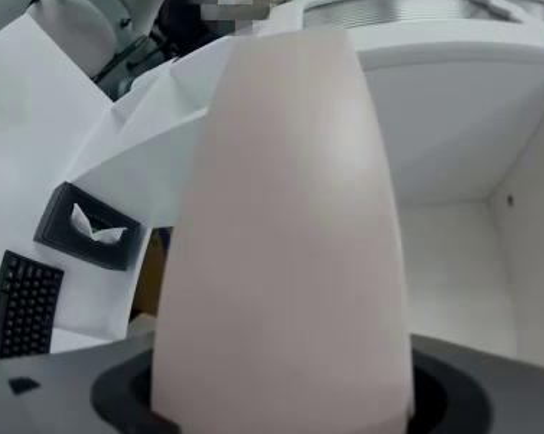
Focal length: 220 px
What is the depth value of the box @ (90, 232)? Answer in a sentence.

The depth at the box @ (90, 232) is 37.8 cm.

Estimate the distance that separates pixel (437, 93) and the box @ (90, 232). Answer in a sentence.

The distance separating pixel (437, 93) and the box @ (90, 232) is roughly 58.2 cm.

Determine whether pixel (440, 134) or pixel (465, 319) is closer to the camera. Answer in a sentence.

Out of pixel (440, 134) and pixel (465, 319), closest to the camera is pixel (440, 134).

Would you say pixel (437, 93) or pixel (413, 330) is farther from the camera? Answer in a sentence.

Between pixel (437, 93) and pixel (413, 330), the more distant from the lens is pixel (413, 330).

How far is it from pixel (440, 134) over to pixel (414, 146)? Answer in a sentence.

Pixel (414, 146) lies at a distance from pixel (440, 134) of about 3.0 cm.

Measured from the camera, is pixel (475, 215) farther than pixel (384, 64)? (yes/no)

yes

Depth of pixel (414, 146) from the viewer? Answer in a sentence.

Along the camera's viewing axis, pixel (414, 146) is 19.8 cm out.

